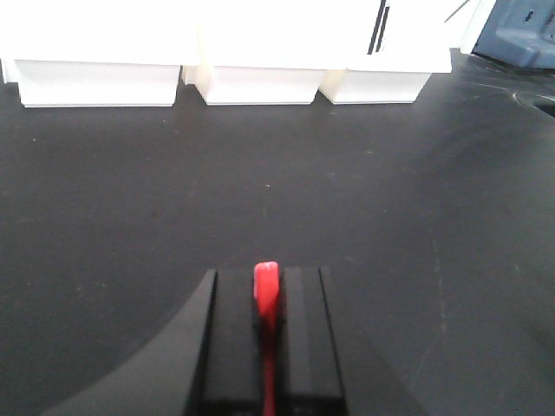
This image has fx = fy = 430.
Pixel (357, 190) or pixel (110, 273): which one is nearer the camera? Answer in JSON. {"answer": "pixel (110, 273)"}
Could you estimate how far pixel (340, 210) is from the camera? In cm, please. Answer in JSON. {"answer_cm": 35}
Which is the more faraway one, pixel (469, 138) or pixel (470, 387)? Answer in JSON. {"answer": "pixel (469, 138)"}
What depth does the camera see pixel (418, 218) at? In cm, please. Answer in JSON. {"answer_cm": 36}
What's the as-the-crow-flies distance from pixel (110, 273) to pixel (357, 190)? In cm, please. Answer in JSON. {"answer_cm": 22}
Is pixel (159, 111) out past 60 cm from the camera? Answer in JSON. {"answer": false}
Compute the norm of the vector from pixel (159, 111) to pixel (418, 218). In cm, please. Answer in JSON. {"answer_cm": 26}
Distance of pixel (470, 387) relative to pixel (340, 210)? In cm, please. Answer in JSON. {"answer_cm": 15}
